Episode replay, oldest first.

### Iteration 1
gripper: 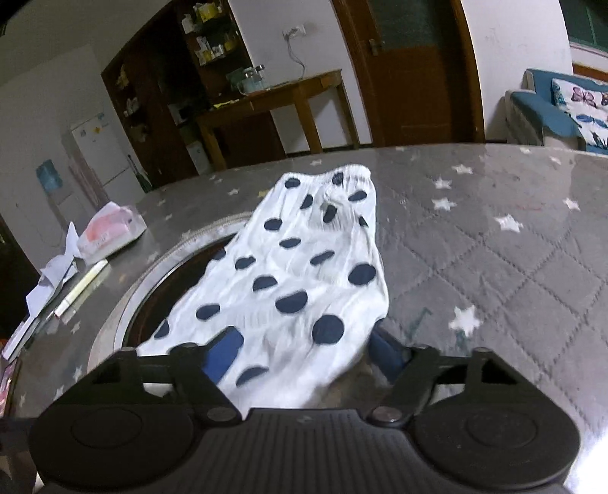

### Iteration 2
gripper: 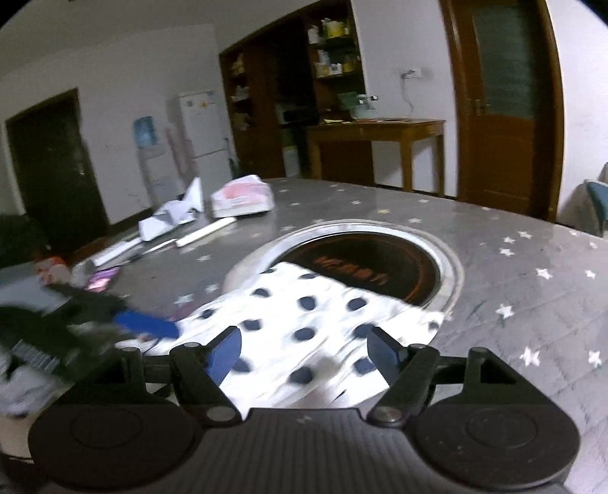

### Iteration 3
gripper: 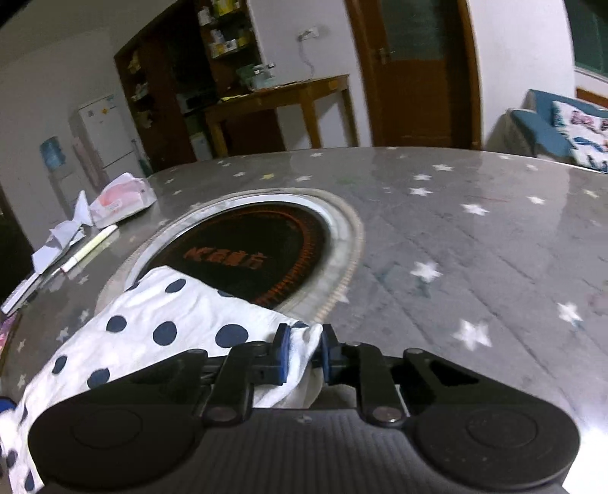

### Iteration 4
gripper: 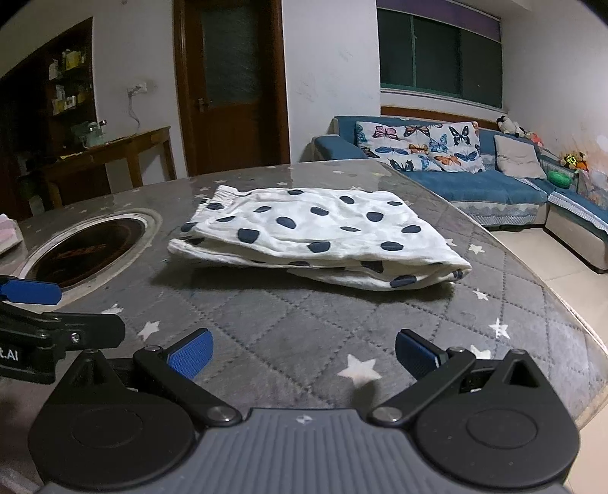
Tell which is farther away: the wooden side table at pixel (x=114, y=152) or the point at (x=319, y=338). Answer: wooden side table at pixel (x=114, y=152)
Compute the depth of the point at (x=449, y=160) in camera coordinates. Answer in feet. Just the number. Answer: 6.2
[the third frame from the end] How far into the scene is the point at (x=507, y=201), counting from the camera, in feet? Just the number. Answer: 5.9
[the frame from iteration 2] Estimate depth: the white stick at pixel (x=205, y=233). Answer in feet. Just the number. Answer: 1.8
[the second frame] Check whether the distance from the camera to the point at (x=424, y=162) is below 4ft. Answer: No.
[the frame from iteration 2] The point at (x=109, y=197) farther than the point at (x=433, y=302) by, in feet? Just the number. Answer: 8.2
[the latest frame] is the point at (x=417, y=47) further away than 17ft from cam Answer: No.
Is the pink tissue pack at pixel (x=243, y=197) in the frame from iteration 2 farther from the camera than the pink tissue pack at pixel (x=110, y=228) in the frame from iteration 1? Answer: Yes.
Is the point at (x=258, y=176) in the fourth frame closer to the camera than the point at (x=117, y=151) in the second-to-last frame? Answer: Yes.
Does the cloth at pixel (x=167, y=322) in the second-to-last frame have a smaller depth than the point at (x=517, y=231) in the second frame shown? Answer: Yes.
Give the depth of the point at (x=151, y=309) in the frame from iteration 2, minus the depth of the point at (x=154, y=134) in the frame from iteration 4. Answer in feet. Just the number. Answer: -4.1
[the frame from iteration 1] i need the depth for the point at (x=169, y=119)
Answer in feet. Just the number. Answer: 9.3
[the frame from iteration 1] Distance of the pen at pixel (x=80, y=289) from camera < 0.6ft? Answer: No.
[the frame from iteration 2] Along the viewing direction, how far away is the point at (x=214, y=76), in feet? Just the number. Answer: 10.4
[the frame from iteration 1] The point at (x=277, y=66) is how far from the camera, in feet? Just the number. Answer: 5.9
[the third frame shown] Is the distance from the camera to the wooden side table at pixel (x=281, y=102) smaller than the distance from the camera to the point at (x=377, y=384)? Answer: No.
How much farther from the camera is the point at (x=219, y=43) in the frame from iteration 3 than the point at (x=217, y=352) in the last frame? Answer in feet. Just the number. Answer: 6.1
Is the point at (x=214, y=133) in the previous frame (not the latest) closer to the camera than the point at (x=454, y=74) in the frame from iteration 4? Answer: Yes.
